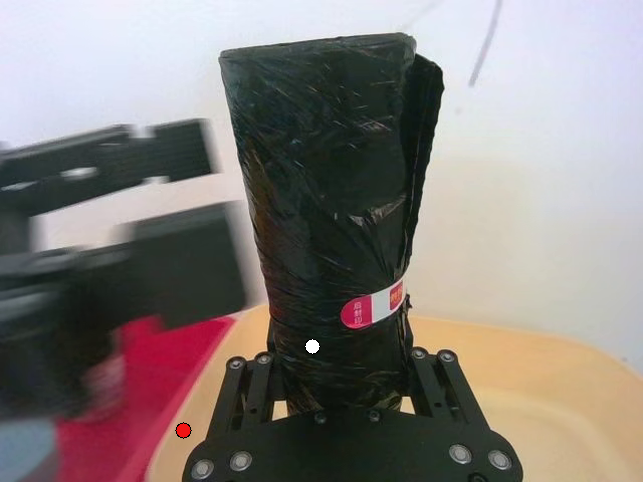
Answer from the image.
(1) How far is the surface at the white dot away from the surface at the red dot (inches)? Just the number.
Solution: 7.0
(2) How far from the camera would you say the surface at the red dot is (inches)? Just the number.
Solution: 9.9
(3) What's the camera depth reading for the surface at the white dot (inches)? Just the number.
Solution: 4.8
